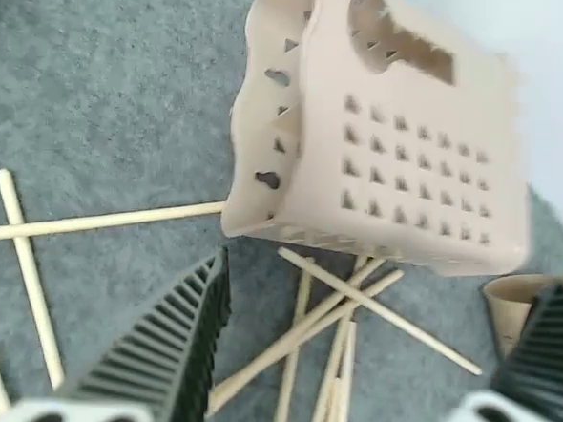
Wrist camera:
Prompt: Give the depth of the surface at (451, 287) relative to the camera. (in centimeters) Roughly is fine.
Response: 31 centimeters

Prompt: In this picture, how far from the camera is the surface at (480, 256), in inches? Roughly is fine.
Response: 9 inches

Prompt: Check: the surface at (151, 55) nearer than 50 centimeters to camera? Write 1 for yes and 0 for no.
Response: 1

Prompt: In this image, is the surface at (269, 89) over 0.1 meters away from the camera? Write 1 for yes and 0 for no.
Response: 1

